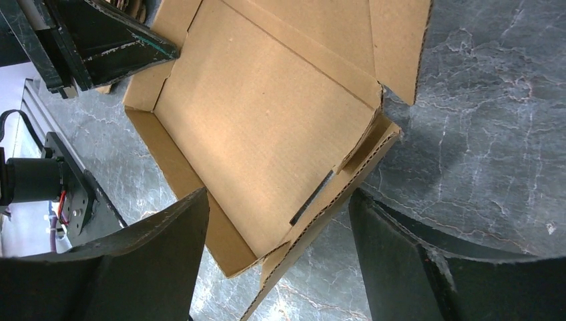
the box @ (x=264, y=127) observed depth: 0.209 m
the box lateral offset from the gripper axis: 0.011 m to the left
